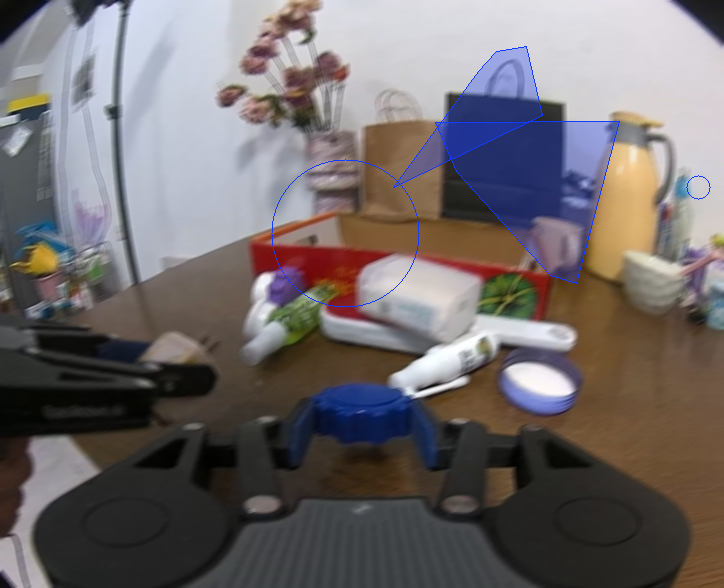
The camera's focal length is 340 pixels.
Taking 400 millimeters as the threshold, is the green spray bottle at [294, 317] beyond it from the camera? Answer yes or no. No
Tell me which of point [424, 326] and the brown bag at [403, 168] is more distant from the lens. The brown bag at [403, 168] is farther.
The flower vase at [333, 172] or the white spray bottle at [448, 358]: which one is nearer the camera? Should be the white spray bottle.
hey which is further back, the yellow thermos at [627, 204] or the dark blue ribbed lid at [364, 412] The yellow thermos, it's more distant.
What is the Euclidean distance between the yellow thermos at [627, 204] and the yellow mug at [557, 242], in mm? Straight line: 155 millimeters.
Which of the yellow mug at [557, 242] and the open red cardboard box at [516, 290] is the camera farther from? The yellow mug.
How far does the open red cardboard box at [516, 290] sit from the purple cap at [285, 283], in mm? Approximately 216 millimeters.
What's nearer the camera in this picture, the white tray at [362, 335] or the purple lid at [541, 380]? I'd say the purple lid.
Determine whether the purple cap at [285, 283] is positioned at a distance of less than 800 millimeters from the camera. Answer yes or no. Yes
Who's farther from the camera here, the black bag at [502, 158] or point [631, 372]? I think the black bag at [502, 158].
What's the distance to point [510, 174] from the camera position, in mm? Point [510, 174] sits about 583 millimeters away.
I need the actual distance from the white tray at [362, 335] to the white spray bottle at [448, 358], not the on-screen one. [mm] Around 82 millimeters.
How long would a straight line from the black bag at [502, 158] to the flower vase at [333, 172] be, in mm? Around 383 millimeters.
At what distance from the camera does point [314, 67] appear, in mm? Point [314, 67] sits about 559 millimeters away.
